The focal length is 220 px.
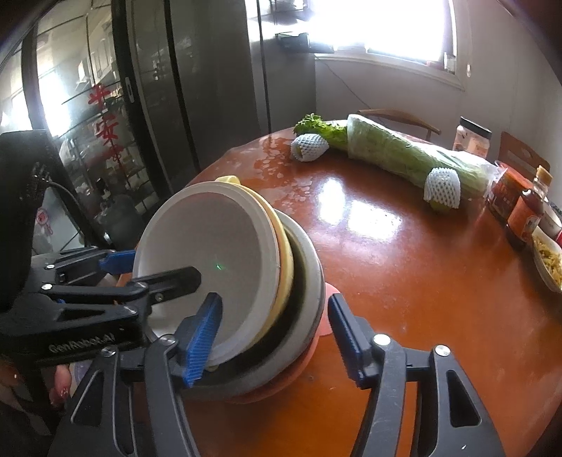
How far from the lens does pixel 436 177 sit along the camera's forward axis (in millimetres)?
243

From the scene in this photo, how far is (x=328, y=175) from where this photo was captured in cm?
34.4

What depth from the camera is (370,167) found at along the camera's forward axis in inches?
14.32

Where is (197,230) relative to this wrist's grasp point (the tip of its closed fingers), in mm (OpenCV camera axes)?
(-57, -43, 17)

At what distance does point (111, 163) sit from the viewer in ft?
3.588

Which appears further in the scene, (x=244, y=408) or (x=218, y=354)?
(x=244, y=408)

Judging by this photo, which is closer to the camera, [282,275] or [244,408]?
[282,275]

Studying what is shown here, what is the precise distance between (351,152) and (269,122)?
623 millimetres

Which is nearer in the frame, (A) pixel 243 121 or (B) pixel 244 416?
(B) pixel 244 416

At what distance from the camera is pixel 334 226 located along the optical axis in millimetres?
259

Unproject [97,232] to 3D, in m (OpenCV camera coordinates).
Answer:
(-1.168, -0.050, 1.044)

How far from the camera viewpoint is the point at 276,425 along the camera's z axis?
0.384 feet

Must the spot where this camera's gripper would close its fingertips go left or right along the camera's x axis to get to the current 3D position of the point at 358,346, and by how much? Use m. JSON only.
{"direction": "right", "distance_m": 0.031}

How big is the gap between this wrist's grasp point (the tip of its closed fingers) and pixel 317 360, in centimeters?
7.2

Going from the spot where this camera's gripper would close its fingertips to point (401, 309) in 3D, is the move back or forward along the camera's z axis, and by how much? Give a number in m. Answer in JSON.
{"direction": "forward", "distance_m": 0.046}

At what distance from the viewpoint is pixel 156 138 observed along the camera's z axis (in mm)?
1209

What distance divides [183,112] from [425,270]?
121.6cm

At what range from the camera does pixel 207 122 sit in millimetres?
908

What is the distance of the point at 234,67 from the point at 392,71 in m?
0.875

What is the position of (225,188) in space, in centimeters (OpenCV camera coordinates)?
(-3.0, -3.0, 12.0)

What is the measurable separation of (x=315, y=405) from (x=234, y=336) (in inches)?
3.93

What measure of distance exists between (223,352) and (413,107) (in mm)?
1405

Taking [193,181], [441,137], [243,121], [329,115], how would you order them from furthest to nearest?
[329,115] → [441,137] → [243,121] → [193,181]

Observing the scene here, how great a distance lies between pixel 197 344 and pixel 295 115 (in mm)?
1174

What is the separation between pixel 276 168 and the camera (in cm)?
37.3

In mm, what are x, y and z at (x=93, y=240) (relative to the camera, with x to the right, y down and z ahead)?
(-1232, 0, 1061)

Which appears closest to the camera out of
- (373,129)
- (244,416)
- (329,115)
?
(244,416)
